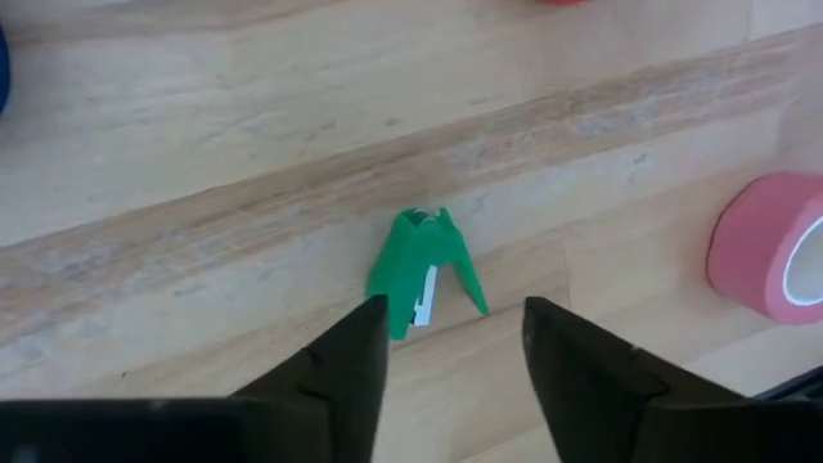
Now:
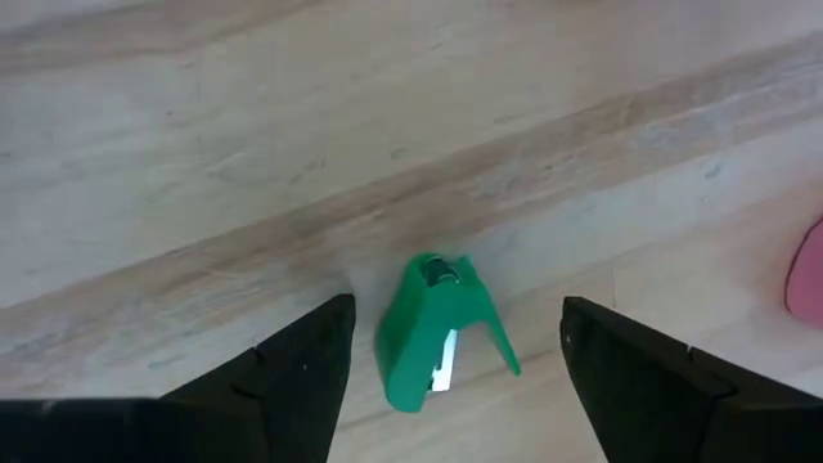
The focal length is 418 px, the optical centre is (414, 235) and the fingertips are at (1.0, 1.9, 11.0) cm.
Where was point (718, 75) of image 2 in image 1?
[639, 80]
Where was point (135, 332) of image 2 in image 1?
[168, 261]
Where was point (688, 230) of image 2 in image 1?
[623, 206]
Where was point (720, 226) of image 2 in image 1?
[648, 205]
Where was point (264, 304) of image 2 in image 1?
[277, 243]
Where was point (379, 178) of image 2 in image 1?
[377, 142]
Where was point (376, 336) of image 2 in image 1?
[368, 277]
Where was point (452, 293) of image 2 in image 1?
[433, 233]
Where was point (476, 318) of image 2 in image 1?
[453, 259]
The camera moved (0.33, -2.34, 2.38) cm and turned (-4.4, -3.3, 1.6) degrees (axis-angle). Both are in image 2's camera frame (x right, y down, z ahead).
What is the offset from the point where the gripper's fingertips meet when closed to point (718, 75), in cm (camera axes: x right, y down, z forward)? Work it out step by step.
In image 1: (639, 80)
Lens distortion: small
With the camera's turn undone = (639, 80) rotated by (4.4, 3.3, -1.6) degrees = (674, 29)
Disparity in y = 29 - 75 = -46 px
Pixels from centre = 29 - 235 = -206 px
Depth = (focal length * move down - pixels from centre * move ahead) / disparity = (418 * (-2.34) - (-206) * 2.38) / (-46) = (-978.12 - (-490.28)) / (-46) = -487.84 / (-46) = 10.6 cm
Right of the camera = (x - centre x) * depth / focal length = (718 - 414) * 10.6 / 418 = 7.7 cm
Down from the camera = (y - centre y) * depth / focal length = (75 - 235) * 10.6 / 418 = -4.1 cm
From the fingertips = (right, down, depth) - fingertips = (7.7, -4.1, 10.6) - (1.0, 1.9, 11.0) = (6.7, -6.0, -0.4) cm
Between the fingers? no
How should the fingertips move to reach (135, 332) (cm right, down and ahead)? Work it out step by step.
In image 1: (168, 261)
Lens distortion: small
With the camera's turn undone = (168, 261) rotated by (4.4, 3.3, -1.6) degrees = (200, 235)
Disparity in y = 235 - 332 = -97 px
Pixels from centre = 235 - 235 = 0 px
Depth = (focal length * move down - pixels from centre * move ahead) / disparity = (418 * (-2.34) - 0 * 2.38) / (-97) = (-978.12 - 0) / (-97) = -978.12 / (-97) = 10.1 cm
Right of the camera = (x - centre x) * depth / focal length = (135 - 414) * 10.1 / 418 = -6.7 cm
Down from the camera = (y - centre y) * depth / focal length = (332 - 235) * 10.1 / 418 = 2.3 cm
From the fingertips = (right, down, depth) - fingertips = (-6.7, 2.3, 10.1) - (1.0, 1.9, 11.0) = (-7.7, 0.4, -0.9) cm
Between the fingers? no
